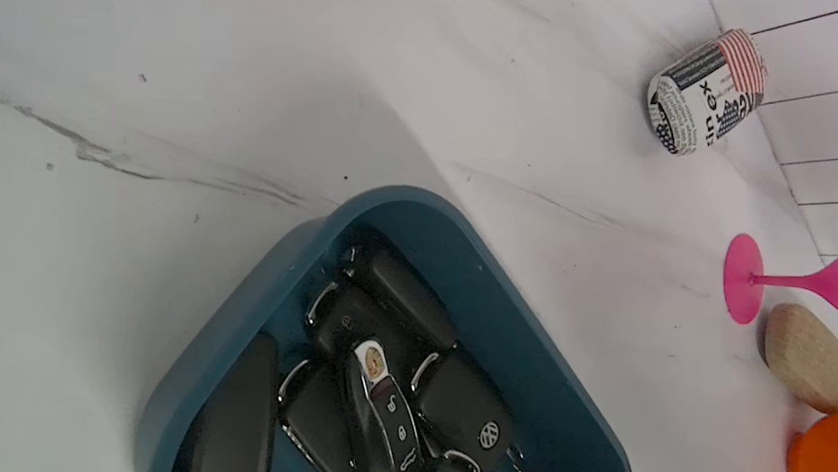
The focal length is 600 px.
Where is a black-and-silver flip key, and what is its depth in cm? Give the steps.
Location: (377, 266)
Edge pixels: (351, 246), (456, 334)
Size in pixels = √((456 − 351)² + (334 − 246)²) = 137 px
Physical size ≈ 6.6 cm
Distance = focal length × physical size ÷ size in pixels = 600 × 6.6 ÷ 137 = 28.9 cm
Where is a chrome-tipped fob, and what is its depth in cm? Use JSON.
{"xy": [377, 407], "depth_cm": 25.7}
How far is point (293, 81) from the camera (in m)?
0.276
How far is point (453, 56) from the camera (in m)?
0.339
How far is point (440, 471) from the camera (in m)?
0.262
